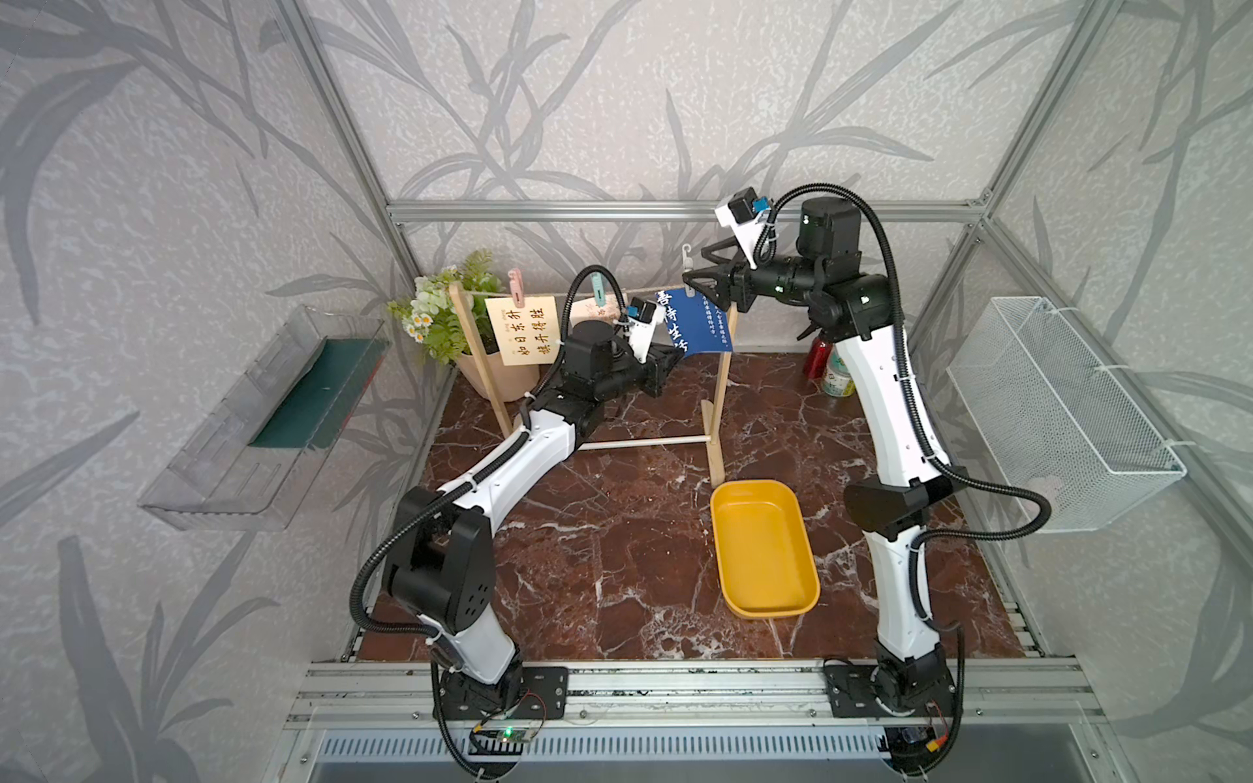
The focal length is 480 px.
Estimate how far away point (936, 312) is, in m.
1.136
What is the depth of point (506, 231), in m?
1.016
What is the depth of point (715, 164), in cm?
91.5
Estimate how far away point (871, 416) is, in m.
0.561
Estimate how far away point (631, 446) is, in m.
1.070
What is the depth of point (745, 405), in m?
1.124
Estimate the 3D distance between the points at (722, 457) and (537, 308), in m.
0.507
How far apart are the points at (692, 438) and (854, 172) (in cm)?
62.4
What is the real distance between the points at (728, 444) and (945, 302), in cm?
60.9
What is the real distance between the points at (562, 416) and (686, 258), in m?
0.289
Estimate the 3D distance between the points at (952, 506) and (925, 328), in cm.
45.1
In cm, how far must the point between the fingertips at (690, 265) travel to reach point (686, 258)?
1.2
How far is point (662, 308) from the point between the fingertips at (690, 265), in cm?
7.6
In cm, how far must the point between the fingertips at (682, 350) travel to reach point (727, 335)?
8.2
